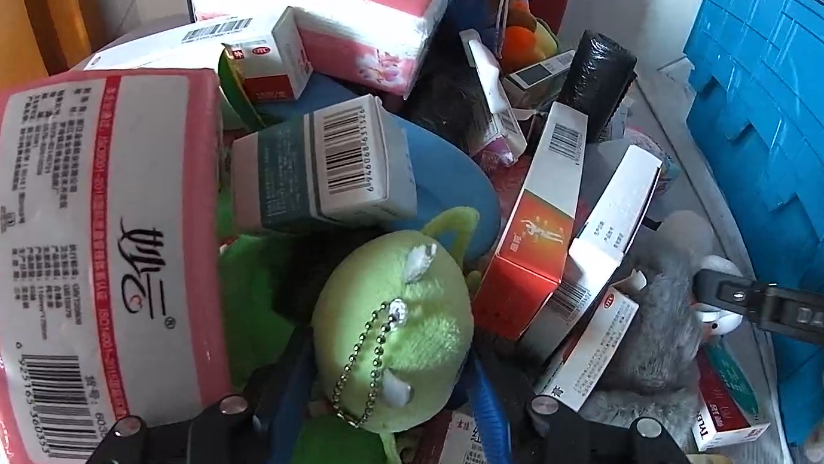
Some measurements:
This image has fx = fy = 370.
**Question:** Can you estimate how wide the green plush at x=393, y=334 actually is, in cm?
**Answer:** 4.5 centimetres

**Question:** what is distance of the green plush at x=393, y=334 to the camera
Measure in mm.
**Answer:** 89 millimetres

